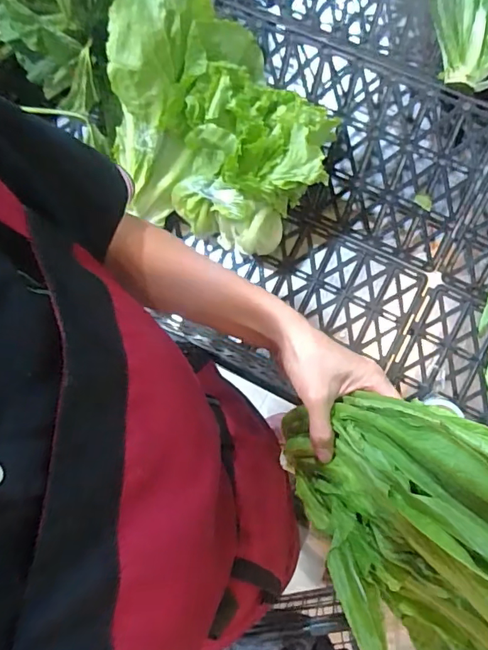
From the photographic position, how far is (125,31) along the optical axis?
534 mm

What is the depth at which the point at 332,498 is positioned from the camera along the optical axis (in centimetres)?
36.1

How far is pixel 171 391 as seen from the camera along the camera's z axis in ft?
0.988

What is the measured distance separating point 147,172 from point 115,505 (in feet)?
1.518

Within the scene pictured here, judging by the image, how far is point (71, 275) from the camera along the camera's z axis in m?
0.279

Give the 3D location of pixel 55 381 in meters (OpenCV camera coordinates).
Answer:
(-0.080, 0.027, 0.240)

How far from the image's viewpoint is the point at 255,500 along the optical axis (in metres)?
0.484

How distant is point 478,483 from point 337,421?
0.465ft

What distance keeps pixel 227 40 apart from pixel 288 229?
0.224 meters

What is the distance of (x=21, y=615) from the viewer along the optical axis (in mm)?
212

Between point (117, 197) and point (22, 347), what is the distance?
0.188m

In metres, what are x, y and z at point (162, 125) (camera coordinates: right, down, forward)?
(-0.080, -0.220, 0.582)

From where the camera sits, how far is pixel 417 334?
0.600 m

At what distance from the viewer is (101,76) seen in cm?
66.6

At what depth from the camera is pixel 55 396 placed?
9.39 inches

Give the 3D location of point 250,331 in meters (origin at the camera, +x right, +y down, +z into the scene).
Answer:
(0.012, 0.008, 0.404)

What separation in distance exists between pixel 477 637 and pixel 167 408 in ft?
0.764

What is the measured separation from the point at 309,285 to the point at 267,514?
29.4 centimetres
